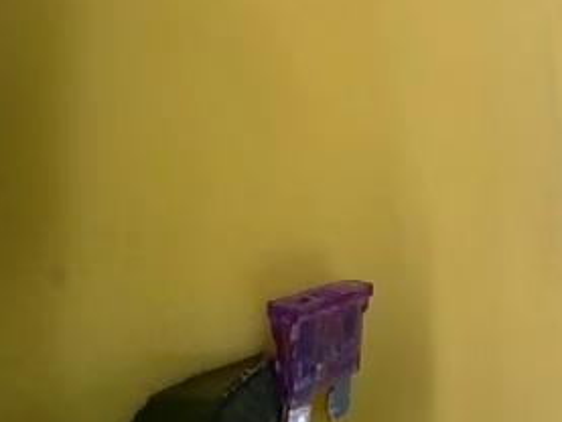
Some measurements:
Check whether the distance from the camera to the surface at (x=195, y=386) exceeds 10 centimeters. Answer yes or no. no
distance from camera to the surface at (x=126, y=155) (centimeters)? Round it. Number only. 9
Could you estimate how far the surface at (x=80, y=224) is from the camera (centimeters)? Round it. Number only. 8
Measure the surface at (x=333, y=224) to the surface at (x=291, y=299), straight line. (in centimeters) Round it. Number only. 2
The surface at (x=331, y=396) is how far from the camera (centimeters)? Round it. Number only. 11
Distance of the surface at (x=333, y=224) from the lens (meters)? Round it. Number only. 0.12
